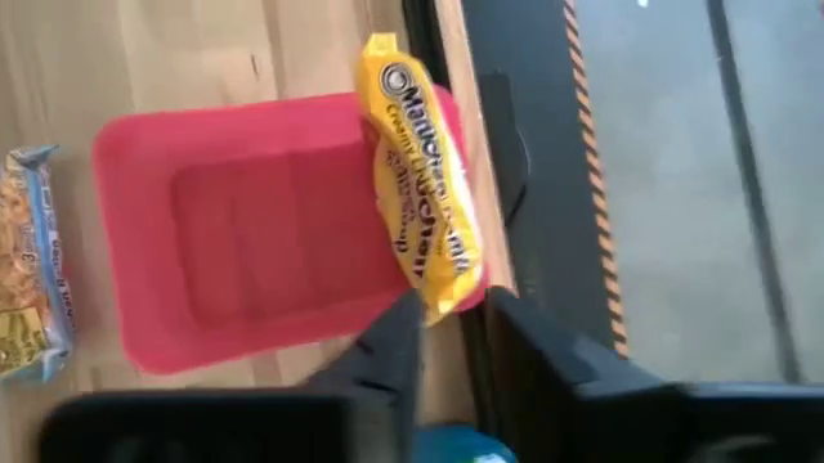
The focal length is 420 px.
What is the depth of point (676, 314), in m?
1.31
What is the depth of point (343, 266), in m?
0.28
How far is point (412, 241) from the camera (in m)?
0.19
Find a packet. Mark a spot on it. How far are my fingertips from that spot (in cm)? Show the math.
Where the fingertips would meet: pixel (460, 304), depth ≈ 10.9 cm
Packet: pixel (35, 297), depth ≈ 21.3 cm
Ahead = object depth - fingertip depth = 21.3 - 10.9 = 10.4 cm
Right of the fingertips ≈ -20.9 cm
Down from the fingertips ≈ 1.5 cm
Distance = √(ahead² + right² + down²) = √(10.4² + (-20.9)² + 1.5²) = 23.4 cm
